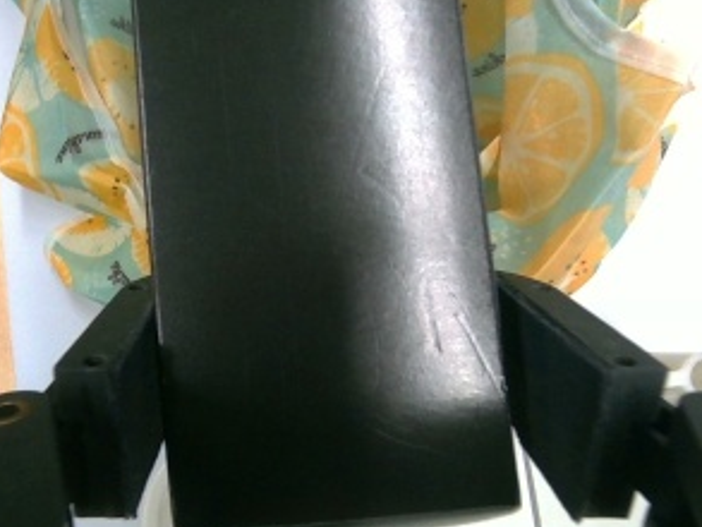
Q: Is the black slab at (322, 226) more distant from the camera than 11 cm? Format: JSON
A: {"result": false}
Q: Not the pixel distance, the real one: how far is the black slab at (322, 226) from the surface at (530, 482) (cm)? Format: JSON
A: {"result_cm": 16.9}
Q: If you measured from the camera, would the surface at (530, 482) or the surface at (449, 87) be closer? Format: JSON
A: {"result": "surface at (449, 87)"}
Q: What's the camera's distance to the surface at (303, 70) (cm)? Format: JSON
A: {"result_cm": 8.1}
